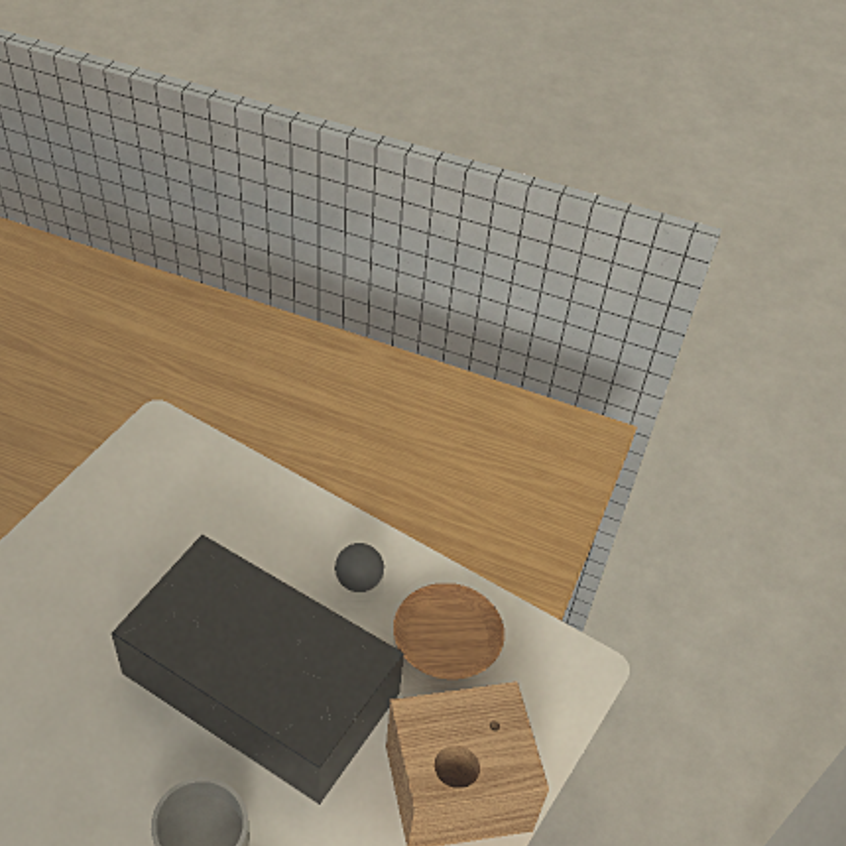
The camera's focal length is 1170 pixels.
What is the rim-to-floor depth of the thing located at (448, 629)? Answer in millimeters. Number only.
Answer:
10
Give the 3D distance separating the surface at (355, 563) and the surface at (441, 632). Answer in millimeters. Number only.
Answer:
87
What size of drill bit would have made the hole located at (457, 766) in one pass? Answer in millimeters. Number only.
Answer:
30
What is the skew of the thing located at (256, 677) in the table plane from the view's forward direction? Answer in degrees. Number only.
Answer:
63
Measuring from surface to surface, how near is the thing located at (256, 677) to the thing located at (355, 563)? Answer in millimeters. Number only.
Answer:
47
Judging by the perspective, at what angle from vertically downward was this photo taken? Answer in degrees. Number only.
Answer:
41
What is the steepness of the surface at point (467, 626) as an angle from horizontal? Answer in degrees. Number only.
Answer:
0
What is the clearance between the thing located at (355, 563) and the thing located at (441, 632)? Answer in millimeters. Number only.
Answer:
24
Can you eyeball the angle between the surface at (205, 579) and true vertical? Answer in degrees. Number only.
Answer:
90
